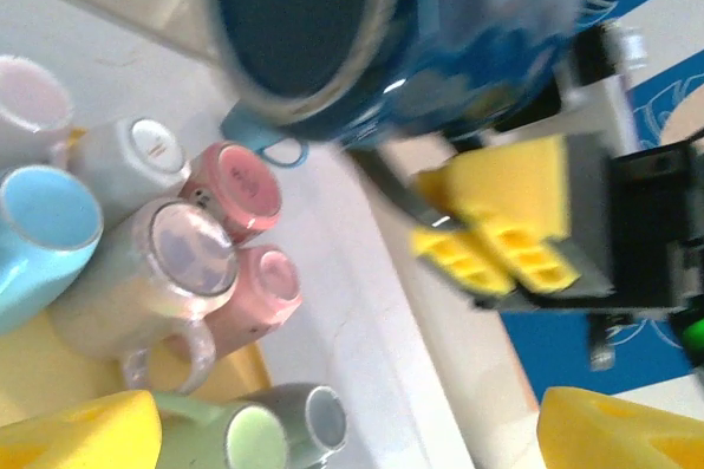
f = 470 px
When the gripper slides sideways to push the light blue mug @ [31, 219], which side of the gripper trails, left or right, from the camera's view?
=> right
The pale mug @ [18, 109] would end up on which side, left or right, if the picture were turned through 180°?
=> right
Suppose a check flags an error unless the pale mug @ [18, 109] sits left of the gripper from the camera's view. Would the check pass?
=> yes
